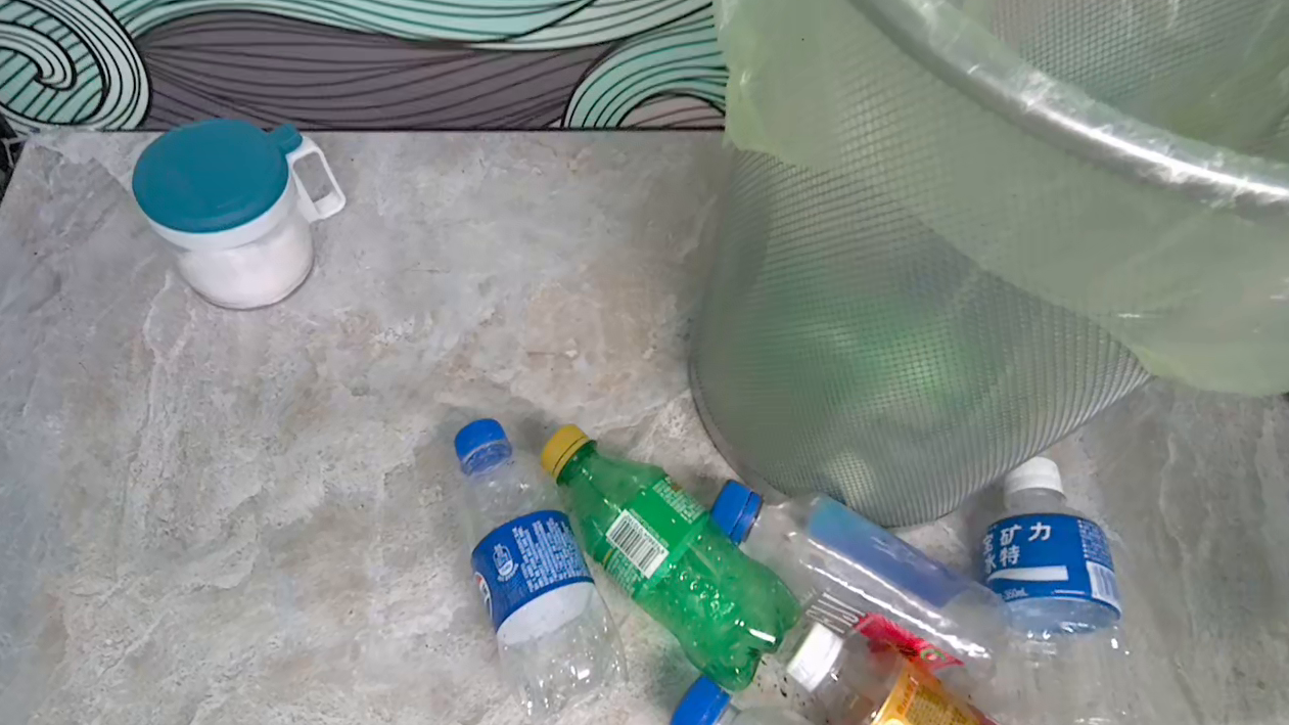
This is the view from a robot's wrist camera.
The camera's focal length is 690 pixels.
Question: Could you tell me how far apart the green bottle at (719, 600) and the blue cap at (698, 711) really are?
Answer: 5.0 cm

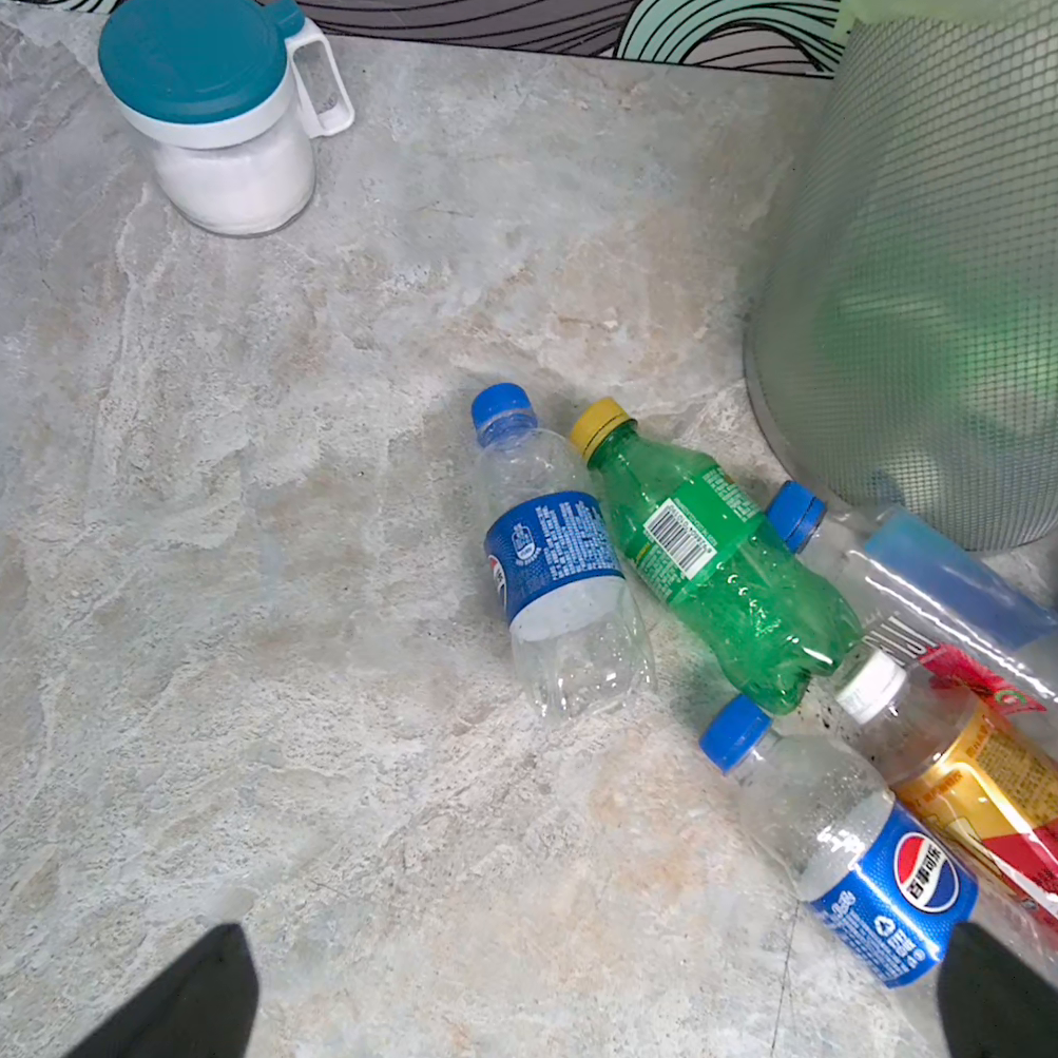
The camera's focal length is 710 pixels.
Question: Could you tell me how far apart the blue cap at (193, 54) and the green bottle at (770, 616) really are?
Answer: 36.9 cm

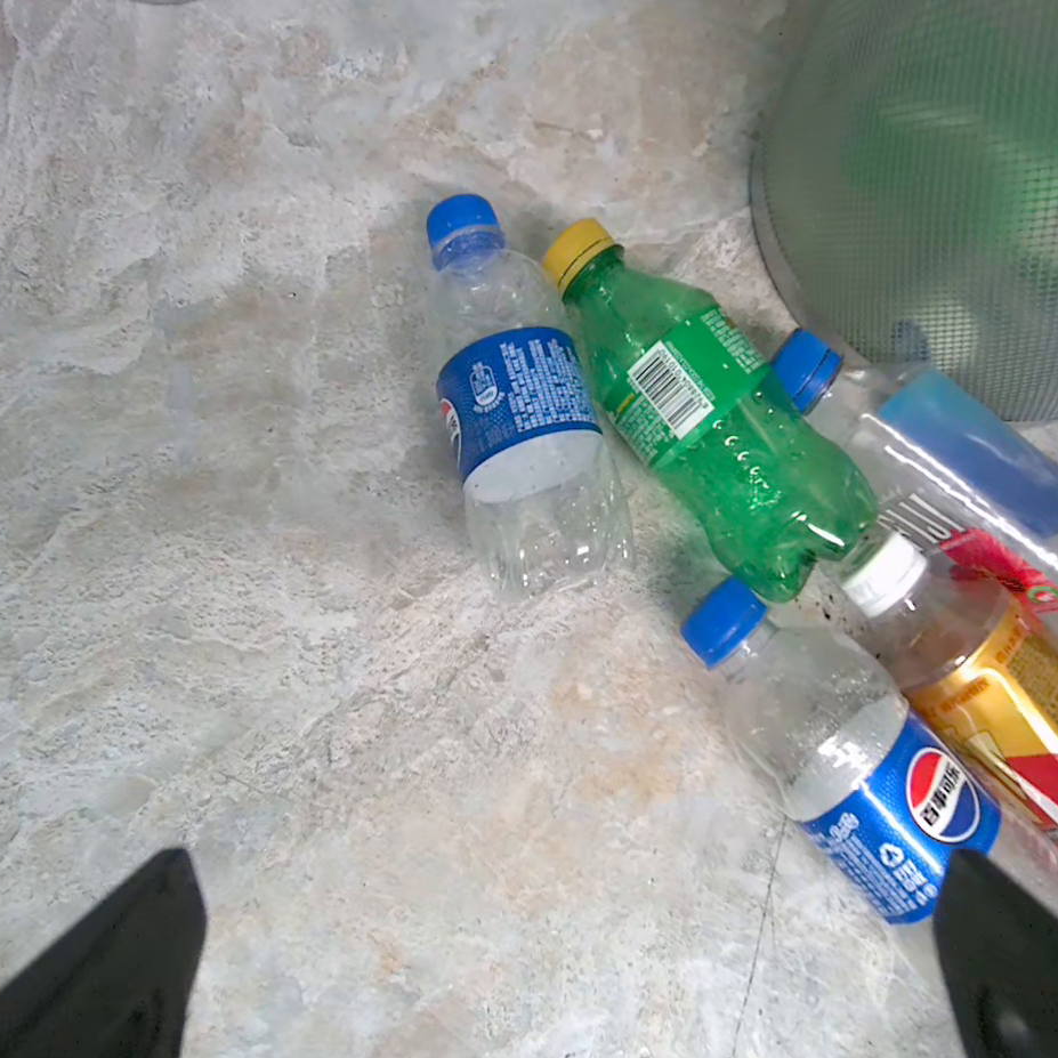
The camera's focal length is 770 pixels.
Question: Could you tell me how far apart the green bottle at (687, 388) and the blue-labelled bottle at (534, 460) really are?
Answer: 6.2 cm

